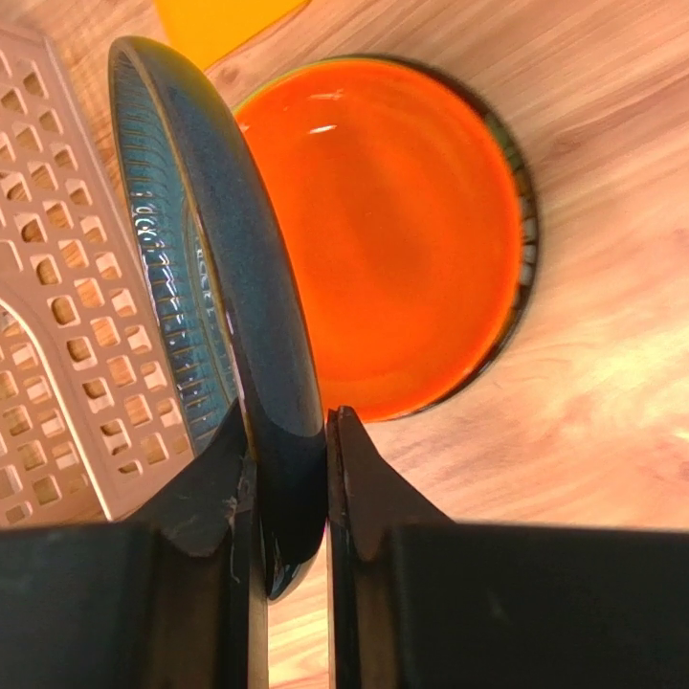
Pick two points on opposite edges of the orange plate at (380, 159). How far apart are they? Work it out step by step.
True span ≈ 14.1 cm
Opposite edges: (348, 59), (449, 393)
Span in pixels = √((449 - 348)² + (393 - 59)²) = 349 px
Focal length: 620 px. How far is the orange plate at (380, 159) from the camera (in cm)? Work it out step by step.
Depth = focal length · true span / span in pixels = 620 · 14.1 / 349 = 25.0 cm
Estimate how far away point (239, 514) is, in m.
0.08
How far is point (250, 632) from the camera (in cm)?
7.7
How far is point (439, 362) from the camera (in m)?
0.25
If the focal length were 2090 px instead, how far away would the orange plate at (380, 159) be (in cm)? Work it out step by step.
Depth = focal length · true span / span in pixels = 2090 · 14.1 / 349 = 84.4 cm
